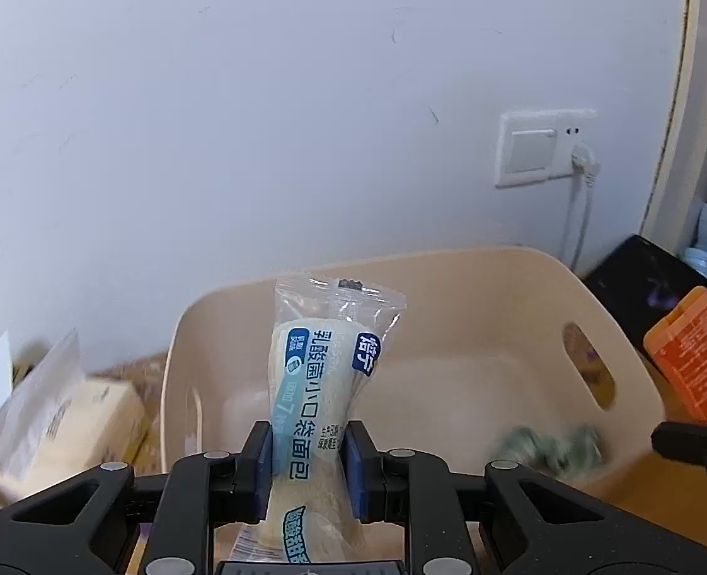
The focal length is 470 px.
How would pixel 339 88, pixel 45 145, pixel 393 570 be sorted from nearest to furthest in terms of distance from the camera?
pixel 393 570
pixel 45 145
pixel 339 88

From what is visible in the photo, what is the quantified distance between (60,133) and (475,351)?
0.41m

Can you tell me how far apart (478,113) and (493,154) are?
0.05m

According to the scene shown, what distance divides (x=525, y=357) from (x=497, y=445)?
9.0 centimetres

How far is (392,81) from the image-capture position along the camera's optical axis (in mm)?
406

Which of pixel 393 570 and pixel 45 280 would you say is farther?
pixel 45 280

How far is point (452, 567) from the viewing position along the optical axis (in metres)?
0.06

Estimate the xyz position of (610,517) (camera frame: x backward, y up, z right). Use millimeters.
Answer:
(-67, -39, 47)

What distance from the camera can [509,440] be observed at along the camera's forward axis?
1.149 ft

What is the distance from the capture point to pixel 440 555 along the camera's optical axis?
0.06 m

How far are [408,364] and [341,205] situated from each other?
17.2 centimetres

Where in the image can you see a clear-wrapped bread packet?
(327, 381)

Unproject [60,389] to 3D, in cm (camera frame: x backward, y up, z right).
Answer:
(-29.0, -7.2, -21.4)

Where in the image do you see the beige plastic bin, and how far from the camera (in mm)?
(506, 286), 384 mm

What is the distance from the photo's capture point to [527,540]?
2.53 inches

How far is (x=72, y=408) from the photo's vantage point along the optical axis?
11.65 inches

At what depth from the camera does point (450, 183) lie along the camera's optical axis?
484mm

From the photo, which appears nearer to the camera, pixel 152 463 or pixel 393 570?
pixel 393 570

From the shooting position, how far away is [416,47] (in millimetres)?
388
